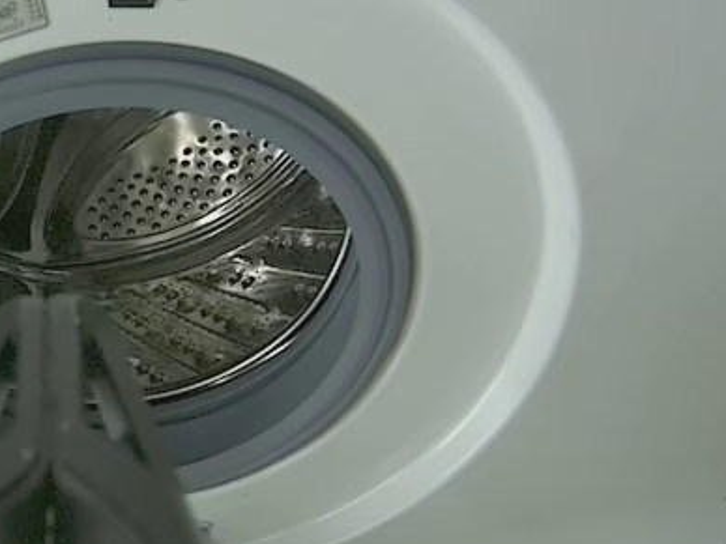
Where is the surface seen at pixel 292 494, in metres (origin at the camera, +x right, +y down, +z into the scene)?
(-0.048, 0.154, 0.662)

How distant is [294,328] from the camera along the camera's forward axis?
2.150 ft

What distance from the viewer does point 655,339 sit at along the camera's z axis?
0.614 meters

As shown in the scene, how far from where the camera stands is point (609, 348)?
0.610 m

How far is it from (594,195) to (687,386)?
0.579ft

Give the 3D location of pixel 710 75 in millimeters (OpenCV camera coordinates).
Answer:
(152, -91, 502)

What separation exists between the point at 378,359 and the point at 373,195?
0.406 feet

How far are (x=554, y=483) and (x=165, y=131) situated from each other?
0.448 meters

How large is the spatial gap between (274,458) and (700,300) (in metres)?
0.263

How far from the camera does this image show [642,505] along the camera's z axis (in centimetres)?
72.3

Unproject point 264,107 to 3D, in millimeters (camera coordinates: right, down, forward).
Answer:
(-47, -80, 462)

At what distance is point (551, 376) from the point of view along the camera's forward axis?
0.614m

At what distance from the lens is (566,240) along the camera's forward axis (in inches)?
21.63

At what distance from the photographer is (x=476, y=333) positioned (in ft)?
1.958

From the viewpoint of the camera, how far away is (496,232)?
0.549 meters

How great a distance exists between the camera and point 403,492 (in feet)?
2.186

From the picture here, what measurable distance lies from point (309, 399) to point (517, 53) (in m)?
0.251
